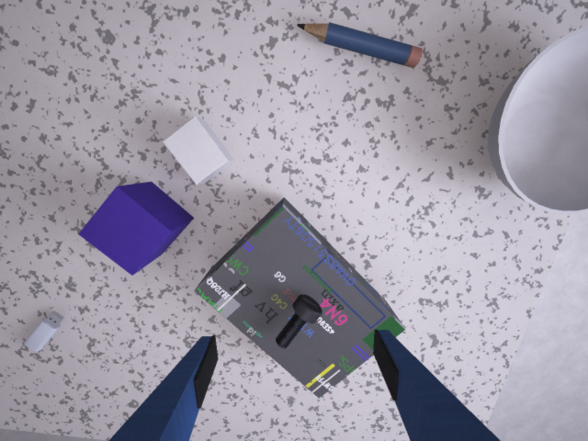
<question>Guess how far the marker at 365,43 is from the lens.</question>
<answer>20.7 centimeters</answer>
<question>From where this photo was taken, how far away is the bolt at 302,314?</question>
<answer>19.6 centimeters</answer>
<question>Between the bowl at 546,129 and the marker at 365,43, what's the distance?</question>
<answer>18.3 centimeters</answer>
